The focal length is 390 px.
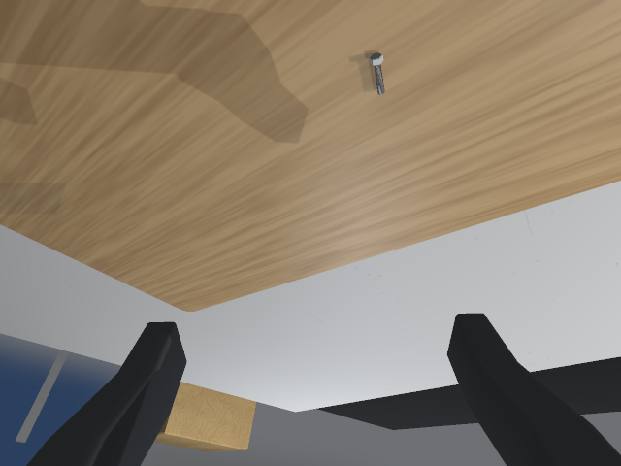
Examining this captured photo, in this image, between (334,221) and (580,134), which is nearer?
(580,134)

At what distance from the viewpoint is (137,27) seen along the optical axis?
0.510 feet

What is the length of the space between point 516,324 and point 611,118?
22.0 cm

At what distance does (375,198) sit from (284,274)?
116mm

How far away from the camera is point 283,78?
0.545 feet

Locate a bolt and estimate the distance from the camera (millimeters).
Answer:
[376,65], 153 millimeters

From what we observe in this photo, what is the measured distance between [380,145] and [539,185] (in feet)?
0.284

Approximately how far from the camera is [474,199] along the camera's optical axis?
21.3 centimetres

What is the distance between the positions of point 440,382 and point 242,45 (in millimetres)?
471

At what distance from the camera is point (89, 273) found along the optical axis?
0.352 m

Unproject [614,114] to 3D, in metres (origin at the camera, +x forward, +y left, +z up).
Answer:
(0.162, -0.127, 0.050)

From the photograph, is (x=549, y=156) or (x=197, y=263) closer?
(x=549, y=156)

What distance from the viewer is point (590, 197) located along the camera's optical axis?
20.3 cm

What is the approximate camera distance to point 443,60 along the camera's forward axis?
0.498 ft

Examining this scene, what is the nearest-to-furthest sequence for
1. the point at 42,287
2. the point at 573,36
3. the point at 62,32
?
the point at 573,36 < the point at 62,32 < the point at 42,287

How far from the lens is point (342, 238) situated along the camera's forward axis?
0.258 metres

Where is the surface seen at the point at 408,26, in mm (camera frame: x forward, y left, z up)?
(143, -36, 76)

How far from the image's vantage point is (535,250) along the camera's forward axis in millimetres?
247
